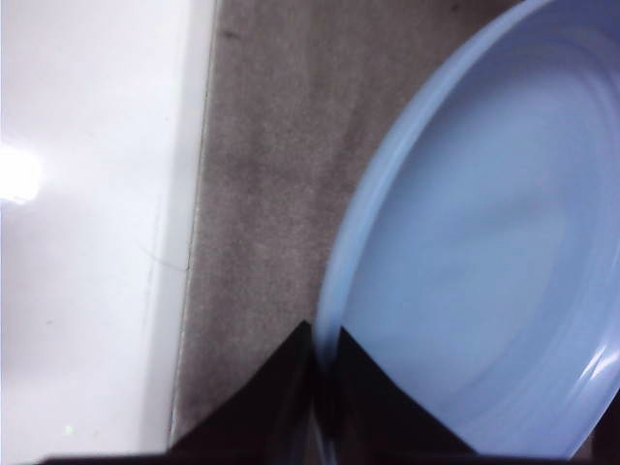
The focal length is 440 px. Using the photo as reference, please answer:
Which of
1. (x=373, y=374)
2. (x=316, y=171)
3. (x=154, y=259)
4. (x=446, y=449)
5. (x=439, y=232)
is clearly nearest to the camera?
(x=446, y=449)

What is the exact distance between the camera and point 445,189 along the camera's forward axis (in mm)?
156

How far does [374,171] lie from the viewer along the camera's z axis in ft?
0.37

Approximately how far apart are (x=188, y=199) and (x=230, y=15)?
10.6 centimetres

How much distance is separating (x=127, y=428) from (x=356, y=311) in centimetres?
12.4

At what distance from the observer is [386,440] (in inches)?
2.71

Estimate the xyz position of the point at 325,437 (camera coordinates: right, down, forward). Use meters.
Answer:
(0.002, 0.050, 0.106)

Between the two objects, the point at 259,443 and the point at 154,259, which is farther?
the point at 154,259

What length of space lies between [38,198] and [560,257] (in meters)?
0.24

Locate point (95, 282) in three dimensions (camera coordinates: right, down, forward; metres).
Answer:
(-0.100, 0.023, 0.199)

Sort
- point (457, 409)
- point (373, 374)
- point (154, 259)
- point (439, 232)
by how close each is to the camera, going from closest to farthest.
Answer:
point (373, 374), point (439, 232), point (457, 409), point (154, 259)

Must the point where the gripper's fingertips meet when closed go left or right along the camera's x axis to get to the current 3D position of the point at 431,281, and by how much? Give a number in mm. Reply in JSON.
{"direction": "right", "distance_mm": 43}

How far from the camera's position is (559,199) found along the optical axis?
195 millimetres

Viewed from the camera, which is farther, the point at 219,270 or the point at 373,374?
the point at 219,270

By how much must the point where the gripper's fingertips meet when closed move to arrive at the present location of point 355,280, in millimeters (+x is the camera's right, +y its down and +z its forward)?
(11, -13, 21)

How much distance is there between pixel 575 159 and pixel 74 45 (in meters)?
0.23

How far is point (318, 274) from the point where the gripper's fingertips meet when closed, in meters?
0.12

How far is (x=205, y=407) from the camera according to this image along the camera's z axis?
0.685ft

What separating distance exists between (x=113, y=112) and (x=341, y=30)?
0.14 m

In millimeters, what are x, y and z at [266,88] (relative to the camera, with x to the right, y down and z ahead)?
(-28, -79, 243)

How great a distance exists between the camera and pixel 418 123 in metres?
0.11

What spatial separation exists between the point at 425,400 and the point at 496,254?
6.8 centimetres

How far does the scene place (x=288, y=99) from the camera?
24.6cm

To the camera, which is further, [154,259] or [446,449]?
[154,259]

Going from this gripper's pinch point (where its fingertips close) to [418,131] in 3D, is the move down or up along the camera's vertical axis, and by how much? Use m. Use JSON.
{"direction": "up", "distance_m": 0.056}

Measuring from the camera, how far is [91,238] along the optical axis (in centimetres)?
20.0

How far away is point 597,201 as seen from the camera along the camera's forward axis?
0.20 metres
